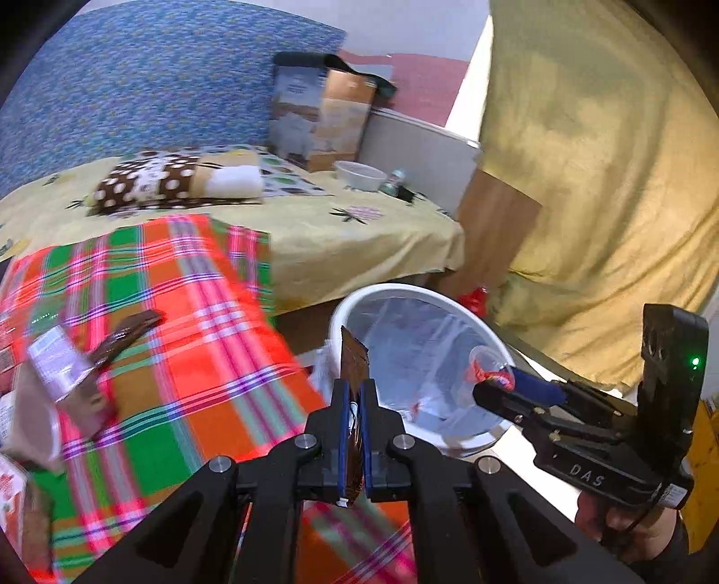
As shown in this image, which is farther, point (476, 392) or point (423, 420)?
point (423, 420)

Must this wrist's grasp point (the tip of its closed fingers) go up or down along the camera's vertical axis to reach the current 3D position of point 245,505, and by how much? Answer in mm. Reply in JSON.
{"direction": "down", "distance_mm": 19}

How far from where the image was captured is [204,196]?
56.8 cm

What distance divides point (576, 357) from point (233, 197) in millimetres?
1321

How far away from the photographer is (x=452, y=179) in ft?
3.161

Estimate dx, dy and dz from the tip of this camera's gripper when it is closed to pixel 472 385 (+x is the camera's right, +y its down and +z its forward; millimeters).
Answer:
(78, 12, 41)

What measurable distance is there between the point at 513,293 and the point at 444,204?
0.453 m

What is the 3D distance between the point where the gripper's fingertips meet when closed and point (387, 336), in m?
0.286

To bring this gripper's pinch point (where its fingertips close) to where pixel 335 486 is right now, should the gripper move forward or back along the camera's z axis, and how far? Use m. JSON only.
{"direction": "back", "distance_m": 0.066}

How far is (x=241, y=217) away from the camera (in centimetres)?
57.7

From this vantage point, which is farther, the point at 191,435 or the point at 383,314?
the point at 383,314

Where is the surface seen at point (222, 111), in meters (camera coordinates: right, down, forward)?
(-0.635, -0.965, 0.928)

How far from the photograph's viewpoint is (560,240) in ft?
2.581

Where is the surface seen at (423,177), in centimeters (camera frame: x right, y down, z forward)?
(28.3, -59.4, 105.9)

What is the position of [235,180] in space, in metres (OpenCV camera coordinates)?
(-0.306, -0.341, 0.592)

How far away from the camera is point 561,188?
2.344 ft

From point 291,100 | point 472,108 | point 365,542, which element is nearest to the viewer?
point 365,542

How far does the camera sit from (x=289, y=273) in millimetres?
593

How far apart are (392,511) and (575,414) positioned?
0.150 metres

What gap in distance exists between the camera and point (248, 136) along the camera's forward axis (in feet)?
3.653

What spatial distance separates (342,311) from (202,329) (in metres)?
0.148

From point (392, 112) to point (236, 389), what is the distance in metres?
1.354

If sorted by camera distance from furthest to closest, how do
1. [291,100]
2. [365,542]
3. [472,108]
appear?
[291,100] > [472,108] > [365,542]

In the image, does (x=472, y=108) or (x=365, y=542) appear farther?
(x=472, y=108)

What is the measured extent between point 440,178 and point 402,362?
899 millimetres

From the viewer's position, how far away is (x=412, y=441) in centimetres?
7.7

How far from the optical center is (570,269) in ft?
2.636
